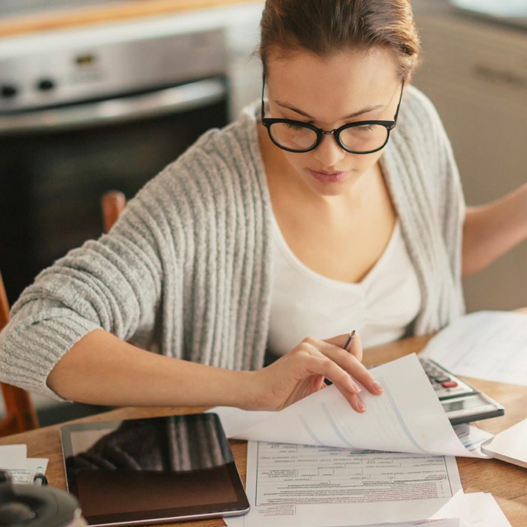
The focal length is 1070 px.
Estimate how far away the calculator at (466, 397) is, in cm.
124.1
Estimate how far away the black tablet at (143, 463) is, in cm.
112.9
